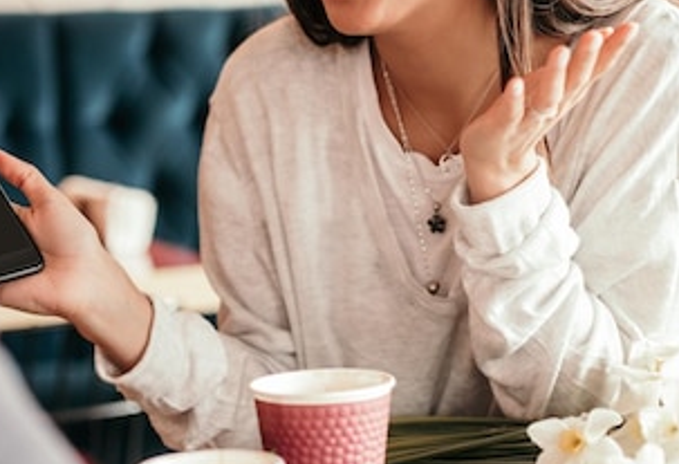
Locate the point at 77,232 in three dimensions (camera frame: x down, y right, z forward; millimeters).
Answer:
(0, -231, 1365)

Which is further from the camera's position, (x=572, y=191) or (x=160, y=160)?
(x=160, y=160)

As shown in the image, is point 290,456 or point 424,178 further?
point 424,178

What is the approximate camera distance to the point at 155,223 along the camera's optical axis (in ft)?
11.3

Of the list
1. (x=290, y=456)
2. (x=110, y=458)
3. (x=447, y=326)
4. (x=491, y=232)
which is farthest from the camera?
(x=110, y=458)

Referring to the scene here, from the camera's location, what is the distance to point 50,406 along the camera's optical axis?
3.18 m

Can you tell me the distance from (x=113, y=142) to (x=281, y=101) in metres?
1.85

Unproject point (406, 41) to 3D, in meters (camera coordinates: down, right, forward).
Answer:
(-0.20, 0.07, 1.63)

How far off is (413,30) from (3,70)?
187 centimetres

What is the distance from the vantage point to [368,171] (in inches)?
62.5

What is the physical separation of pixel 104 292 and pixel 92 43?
213 cm

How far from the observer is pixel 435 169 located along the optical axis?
1.56 metres

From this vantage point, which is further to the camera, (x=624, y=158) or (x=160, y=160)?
(x=160, y=160)

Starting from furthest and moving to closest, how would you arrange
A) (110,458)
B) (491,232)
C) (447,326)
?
(110,458), (447,326), (491,232)

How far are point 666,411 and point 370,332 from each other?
51cm

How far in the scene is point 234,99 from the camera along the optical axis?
65.2 inches

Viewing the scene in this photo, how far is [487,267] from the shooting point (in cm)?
130

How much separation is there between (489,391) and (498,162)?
33cm

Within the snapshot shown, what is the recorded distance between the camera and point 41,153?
3.35m

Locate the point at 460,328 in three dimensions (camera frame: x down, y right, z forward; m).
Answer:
(0.10, 0.12, 1.53)

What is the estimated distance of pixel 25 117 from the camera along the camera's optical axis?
3.34 metres

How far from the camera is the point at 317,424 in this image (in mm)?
1017

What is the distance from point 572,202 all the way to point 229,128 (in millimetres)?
397
